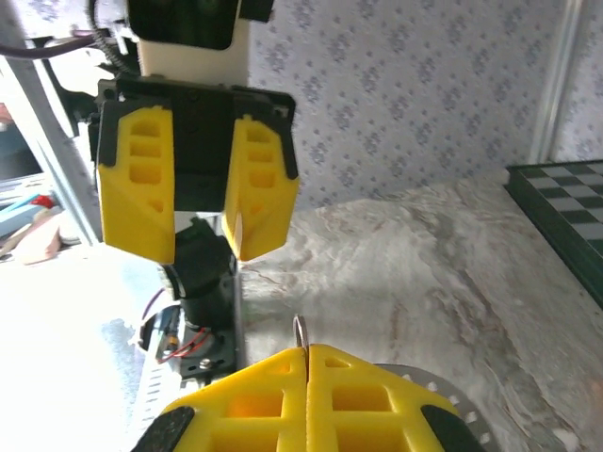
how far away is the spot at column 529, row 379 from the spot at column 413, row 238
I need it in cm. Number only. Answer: 28.6
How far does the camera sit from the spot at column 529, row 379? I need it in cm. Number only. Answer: 38.7
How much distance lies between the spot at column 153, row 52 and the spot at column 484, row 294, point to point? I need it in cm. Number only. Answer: 49.1
